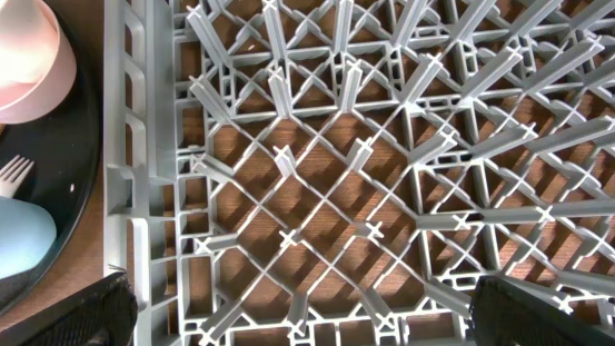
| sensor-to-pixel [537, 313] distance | 7.3 cm |
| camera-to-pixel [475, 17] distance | 28.5 cm |
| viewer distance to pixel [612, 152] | 30.0 cm |
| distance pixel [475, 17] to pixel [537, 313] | 27.6 cm |
